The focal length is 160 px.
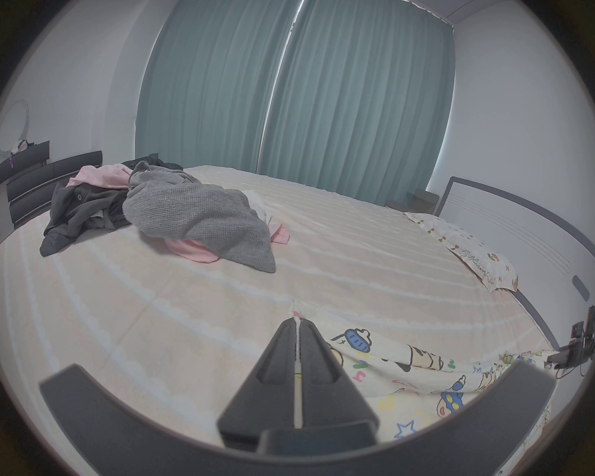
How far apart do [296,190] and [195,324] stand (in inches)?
32.24

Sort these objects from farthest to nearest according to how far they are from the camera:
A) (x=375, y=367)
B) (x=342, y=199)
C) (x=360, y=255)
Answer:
(x=342, y=199), (x=360, y=255), (x=375, y=367)

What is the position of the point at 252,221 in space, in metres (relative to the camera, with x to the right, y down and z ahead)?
(-0.078, -0.030, 0.277)

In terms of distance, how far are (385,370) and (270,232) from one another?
0.28 m

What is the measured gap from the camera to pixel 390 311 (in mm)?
215

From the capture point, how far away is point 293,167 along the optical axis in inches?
52.73

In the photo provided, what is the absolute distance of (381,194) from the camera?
4.710 feet

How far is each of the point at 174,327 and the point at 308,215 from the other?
1.499 feet

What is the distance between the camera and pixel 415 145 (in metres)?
1.16

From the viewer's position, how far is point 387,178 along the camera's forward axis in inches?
53.40

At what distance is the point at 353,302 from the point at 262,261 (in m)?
0.15

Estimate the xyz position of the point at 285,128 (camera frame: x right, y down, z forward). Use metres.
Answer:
(-0.091, -0.924, 1.192)

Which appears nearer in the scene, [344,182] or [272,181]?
[272,181]

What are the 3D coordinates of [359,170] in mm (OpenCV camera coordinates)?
(555, -601, 1312)

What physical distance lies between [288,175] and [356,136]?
2.268ft

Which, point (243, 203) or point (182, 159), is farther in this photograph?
point (182, 159)

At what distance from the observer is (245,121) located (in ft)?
3.83

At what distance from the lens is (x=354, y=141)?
1.21m

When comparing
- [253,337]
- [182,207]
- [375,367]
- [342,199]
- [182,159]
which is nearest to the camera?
[375,367]

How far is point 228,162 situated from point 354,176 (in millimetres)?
1154

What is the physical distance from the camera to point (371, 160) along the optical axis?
50.03 inches

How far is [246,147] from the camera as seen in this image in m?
1.27

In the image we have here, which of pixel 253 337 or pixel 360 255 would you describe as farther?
pixel 360 255
